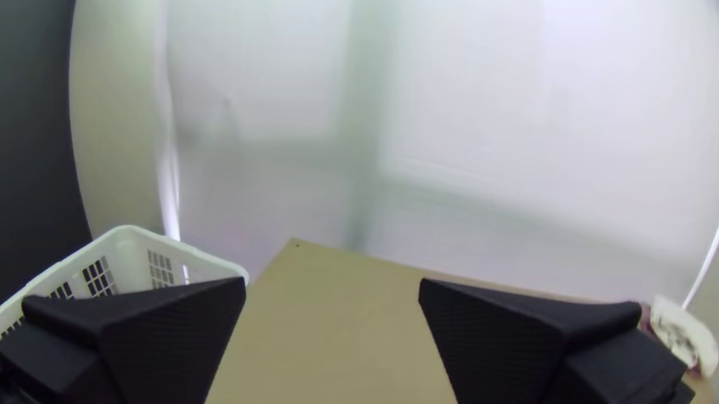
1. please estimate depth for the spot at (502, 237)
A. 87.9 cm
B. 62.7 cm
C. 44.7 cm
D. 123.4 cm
B.
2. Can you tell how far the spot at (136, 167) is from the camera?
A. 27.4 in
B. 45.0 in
A.
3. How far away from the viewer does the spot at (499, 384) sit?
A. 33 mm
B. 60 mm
B.
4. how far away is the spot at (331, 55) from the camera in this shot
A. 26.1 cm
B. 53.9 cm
B.
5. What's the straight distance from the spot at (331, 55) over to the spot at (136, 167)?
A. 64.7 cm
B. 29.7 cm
A.
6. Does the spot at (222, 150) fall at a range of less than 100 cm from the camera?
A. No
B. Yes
B.
